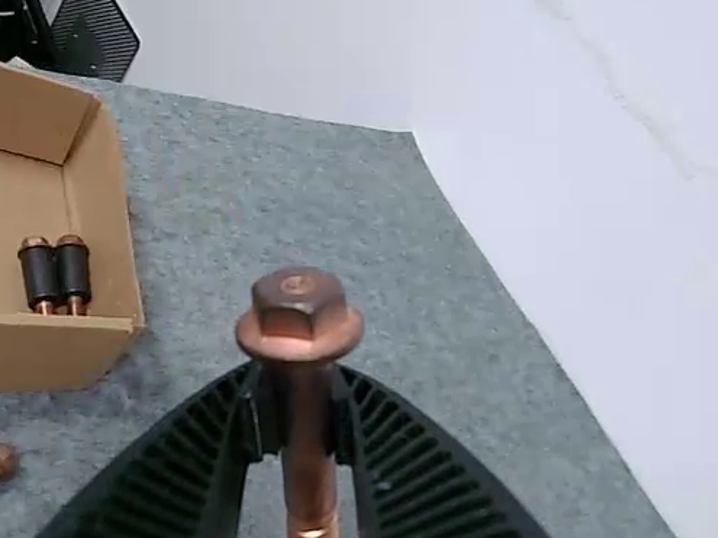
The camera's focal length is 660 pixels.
**Is the copper bolt @ (x=298, y=437) in excess of 30 centimeters from the lens?**
No

**Is the point at (x=672, y=109) in excess of 100 centimeters from the lens?**
No

**Is the point at (x=80, y=415) in excess of 80 centimeters from the lens?**
No

**Is the point at (x=16, y=258) in excess of 90 centimeters from the lens?**
No

**Is the point at (x=270, y=367) in excess of 4.8 centimeters from the lens?**
Yes

**Is the point at (x=189, y=282) in excess of 30 centimeters from the lens?**
Yes

**I need to know: is the point at (x=402, y=74) nearer the camera than the point at (x=286, y=402) is?**
No

